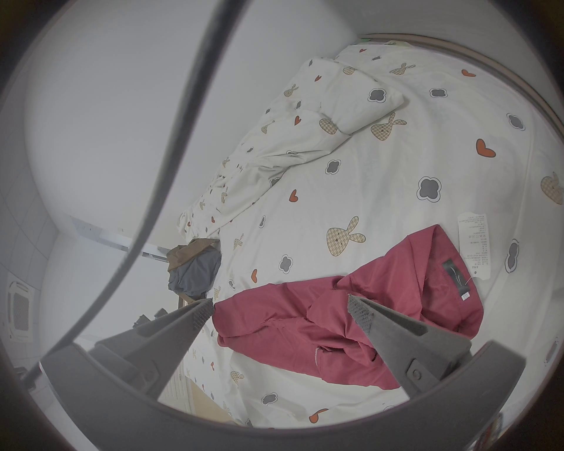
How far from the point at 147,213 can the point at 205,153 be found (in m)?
1.052

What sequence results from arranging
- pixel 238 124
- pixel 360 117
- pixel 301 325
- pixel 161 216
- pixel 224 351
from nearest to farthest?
pixel 301 325, pixel 360 117, pixel 224 351, pixel 238 124, pixel 161 216

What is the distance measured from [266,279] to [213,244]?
1.764 ft

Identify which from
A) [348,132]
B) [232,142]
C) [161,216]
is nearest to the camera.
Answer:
[348,132]

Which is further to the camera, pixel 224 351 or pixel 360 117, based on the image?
pixel 224 351

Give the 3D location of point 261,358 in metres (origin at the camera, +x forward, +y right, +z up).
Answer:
(0.308, -0.050, -0.333)

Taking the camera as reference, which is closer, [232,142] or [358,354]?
[358,354]

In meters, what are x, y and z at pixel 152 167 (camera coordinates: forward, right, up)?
(0.915, -0.999, 0.453)

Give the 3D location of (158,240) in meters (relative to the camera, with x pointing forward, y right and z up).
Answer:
(1.760, -1.712, -0.207)

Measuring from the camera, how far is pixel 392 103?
0.751ft

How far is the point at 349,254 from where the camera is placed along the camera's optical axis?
0.269 metres

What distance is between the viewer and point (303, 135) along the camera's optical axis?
0.388 metres

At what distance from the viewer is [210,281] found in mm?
711

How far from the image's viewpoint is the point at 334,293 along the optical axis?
211 millimetres

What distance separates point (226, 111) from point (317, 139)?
721 millimetres

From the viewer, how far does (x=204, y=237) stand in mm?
1035

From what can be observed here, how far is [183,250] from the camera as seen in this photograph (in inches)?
27.09

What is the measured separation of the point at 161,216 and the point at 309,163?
5.541 ft

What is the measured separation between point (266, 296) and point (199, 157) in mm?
1047

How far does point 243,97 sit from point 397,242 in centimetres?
97.9

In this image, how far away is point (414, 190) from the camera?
0.673ft

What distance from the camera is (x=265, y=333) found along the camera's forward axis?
0.335m

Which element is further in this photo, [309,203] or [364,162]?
[309,203]
